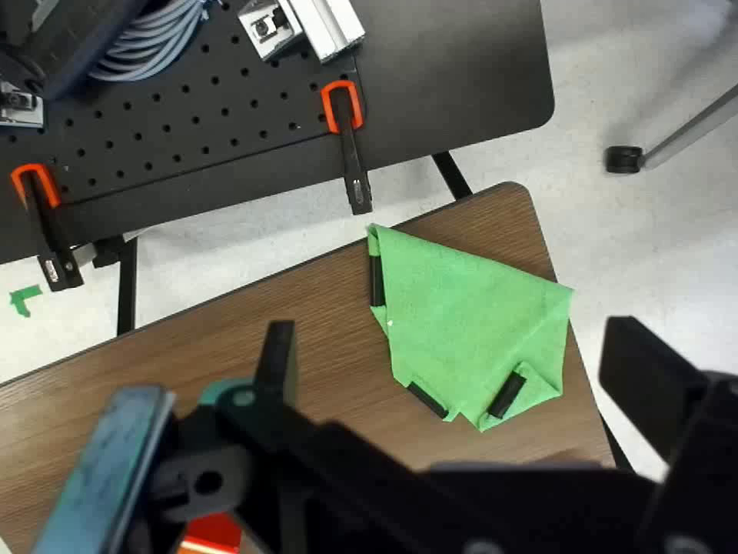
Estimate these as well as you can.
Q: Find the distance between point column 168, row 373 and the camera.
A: 54.5 cm
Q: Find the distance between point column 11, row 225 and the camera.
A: 52.4 cm
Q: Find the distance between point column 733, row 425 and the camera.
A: 10.2 cm
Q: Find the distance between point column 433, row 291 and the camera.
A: 51.6 cm
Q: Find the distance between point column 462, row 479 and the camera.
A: 9.4 cm
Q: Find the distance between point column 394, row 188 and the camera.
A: 126.5 cm
